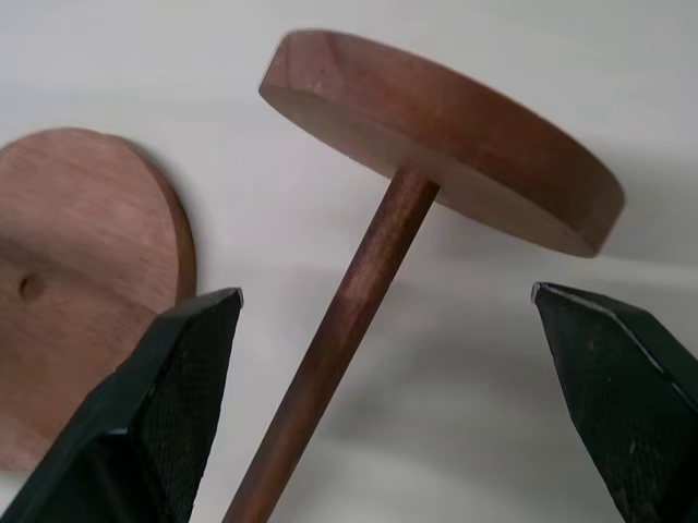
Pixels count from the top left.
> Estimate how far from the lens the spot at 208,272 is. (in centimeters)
17.9
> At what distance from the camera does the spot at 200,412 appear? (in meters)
0.074
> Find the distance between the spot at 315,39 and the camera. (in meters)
0.081
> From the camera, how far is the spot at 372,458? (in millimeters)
131
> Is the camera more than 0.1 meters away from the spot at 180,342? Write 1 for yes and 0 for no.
0
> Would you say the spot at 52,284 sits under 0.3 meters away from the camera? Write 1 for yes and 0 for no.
1
